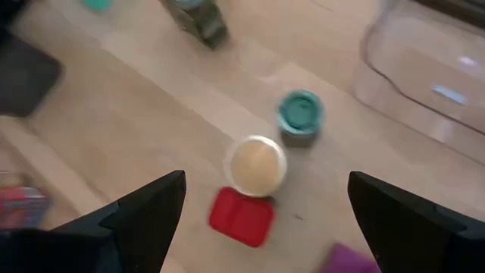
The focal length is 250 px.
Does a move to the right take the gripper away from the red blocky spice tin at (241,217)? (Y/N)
Y
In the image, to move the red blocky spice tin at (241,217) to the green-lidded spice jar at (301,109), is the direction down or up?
up
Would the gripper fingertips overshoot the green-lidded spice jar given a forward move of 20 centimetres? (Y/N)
Y
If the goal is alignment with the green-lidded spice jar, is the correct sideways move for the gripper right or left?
right
